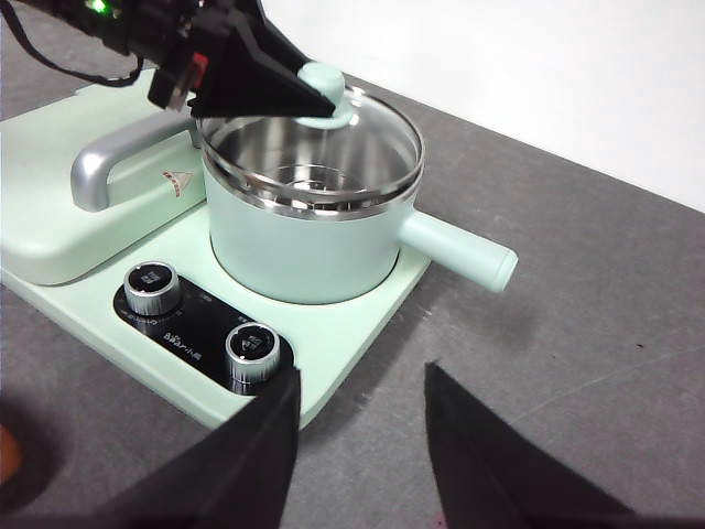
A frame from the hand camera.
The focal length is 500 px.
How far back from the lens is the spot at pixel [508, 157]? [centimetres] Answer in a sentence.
Along the camera's viewing axis, the spot at pixel [508, 157] is 67.4cm out.

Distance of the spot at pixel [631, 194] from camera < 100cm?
Yes.

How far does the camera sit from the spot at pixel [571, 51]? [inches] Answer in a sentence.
The spot at pixel [571, 51] appears at a camera distance of 25.0in.

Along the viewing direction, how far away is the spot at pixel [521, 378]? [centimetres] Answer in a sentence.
The spot at pixel [521, 378] sits 41.0cm from the camera.

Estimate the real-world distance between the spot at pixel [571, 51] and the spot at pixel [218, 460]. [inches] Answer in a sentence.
The spot at pixel [218, 460] lies at a distance from the spot at pixel [571, 51] of about 27.4in.

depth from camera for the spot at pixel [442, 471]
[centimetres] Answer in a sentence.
Measured from the camera, the spot at pixel [442, 471] is 10.4cm away.

